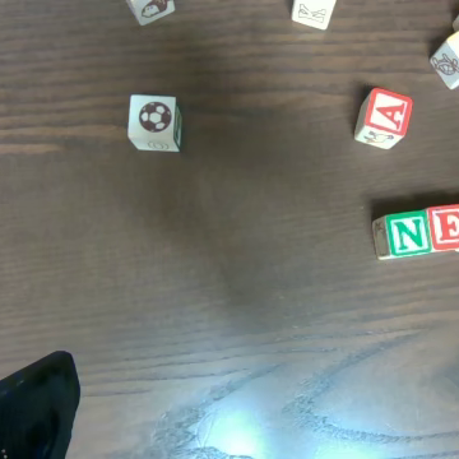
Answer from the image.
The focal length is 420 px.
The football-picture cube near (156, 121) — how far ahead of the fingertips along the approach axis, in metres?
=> 0.209
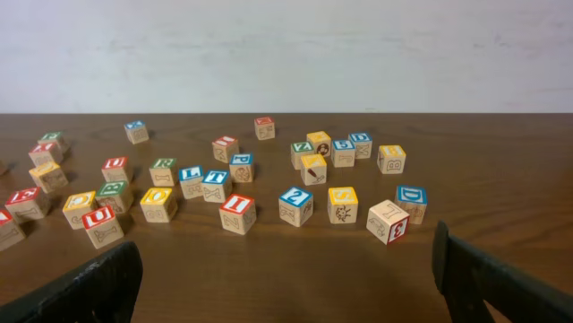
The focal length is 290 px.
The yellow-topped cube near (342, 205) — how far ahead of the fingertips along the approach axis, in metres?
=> 0.201
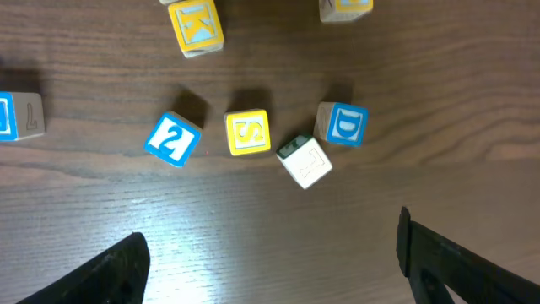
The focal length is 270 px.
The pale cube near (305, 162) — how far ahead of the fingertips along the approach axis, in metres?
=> 0.118
